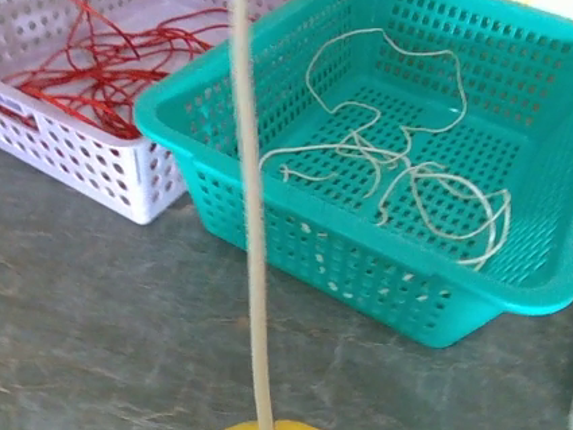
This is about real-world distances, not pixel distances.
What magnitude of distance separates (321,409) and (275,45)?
0.898 feet

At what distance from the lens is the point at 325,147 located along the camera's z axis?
46.9 centimetres

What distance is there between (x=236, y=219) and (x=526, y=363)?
0.209m

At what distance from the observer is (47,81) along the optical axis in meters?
0.495

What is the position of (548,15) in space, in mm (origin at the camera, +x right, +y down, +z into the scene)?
(229, -174, 475)

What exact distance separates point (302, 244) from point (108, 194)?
0.506 ft

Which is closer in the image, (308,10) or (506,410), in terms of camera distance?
(506,410)

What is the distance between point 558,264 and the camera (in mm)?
258

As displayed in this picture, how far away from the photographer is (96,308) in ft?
1.093

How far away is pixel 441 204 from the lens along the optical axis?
0.442 meters

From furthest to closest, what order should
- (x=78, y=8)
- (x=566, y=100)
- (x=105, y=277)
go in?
(x=78, y=8) → (x=566, y=100) → (x=105, y=277)

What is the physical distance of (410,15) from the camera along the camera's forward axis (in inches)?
20.68

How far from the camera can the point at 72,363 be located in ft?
0.995

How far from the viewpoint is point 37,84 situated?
1.614 feet

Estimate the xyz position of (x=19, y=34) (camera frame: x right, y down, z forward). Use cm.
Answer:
(-24.9, -16.8, 49.4)

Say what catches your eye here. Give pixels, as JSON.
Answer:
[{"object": "white cable", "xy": [250, 201]}, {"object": "red cables", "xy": [88, 45]}]

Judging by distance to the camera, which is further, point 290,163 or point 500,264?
point 290,163

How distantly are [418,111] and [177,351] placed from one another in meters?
0.350
